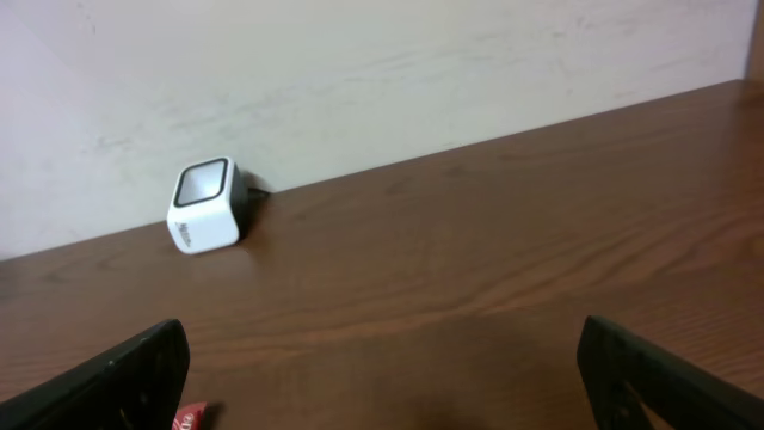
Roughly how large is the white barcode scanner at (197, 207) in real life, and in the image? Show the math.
Real size ≈ 10.4 cm
Edge pixels: (167, 215), (247, 195)
Size in the image = √((247 − 167)² + (215 − 195)²) = 82 px
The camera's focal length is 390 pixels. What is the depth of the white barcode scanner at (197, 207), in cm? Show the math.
Depth = focal length × real size ÷ size in the image = 390 × 10.4 ÷ 82 = 49.5 cm
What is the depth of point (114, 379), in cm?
6.9
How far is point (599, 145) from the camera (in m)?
0.50
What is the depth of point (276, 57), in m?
0.52
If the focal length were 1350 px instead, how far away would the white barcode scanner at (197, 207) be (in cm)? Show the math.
Depth = focal length × real size ÷ size in the image = 1350 × 10.4 ÷ 82 = 171.2 cm
